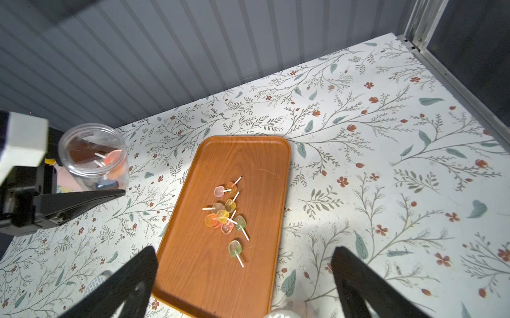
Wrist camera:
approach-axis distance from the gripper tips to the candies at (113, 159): 4.2 in.
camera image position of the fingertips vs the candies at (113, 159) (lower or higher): Lower.
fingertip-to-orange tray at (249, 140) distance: 12.4 in.
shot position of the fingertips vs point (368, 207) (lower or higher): Lower.
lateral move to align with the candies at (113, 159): Left: 5.7 in.
